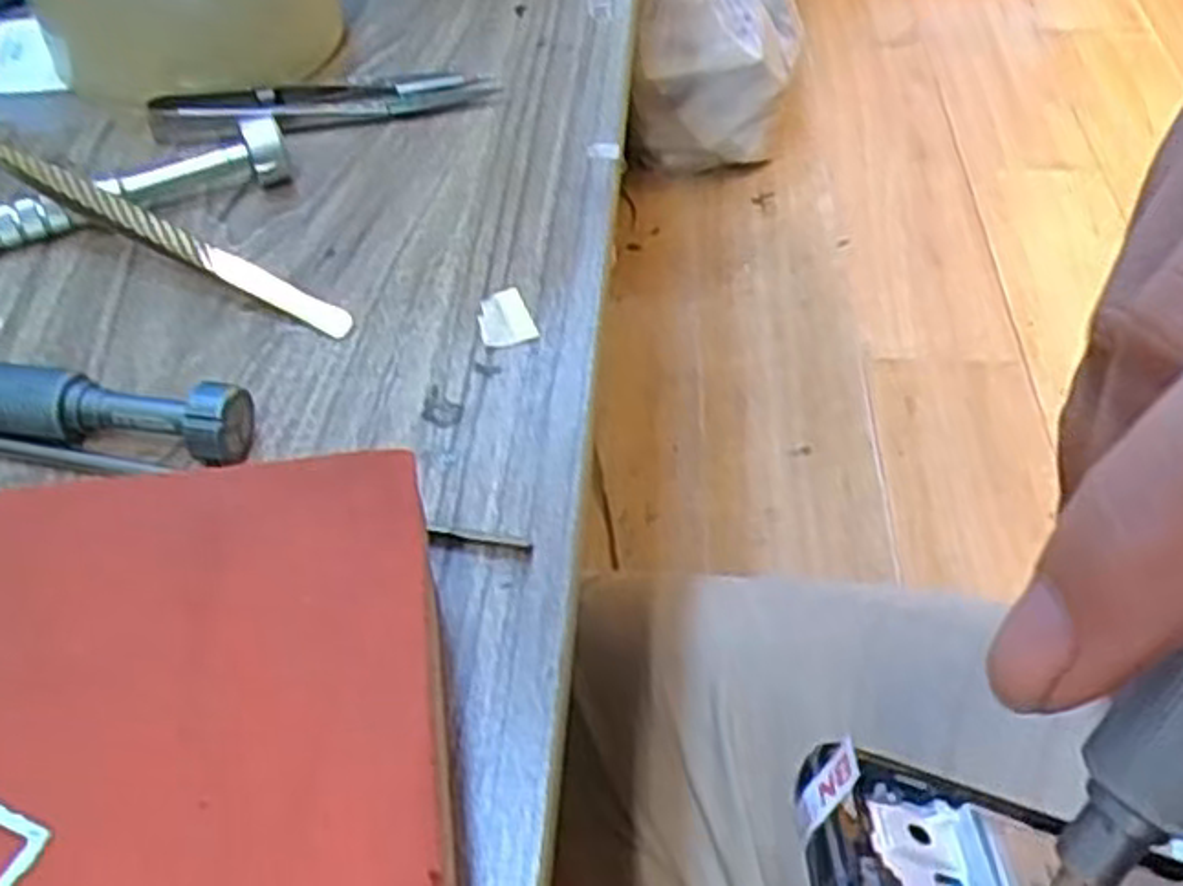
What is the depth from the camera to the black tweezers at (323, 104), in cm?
37.1
